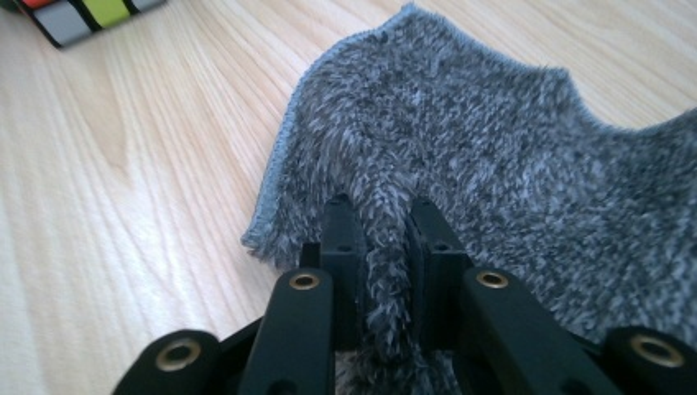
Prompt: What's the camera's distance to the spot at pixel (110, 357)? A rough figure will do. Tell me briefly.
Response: Close to 4 inches.

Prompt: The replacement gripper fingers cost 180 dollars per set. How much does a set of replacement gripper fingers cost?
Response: 180 dollars

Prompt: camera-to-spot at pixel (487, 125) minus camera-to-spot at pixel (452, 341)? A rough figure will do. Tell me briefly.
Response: Approximately 3 inches.

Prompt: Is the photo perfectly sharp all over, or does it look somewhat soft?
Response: It looks somewhat soft and slightly blurry.

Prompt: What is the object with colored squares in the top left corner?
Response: A puzzle cube

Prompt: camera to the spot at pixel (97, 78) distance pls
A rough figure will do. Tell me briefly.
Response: Close to 6 inches.

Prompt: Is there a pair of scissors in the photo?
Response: No, there are no scissors in view.

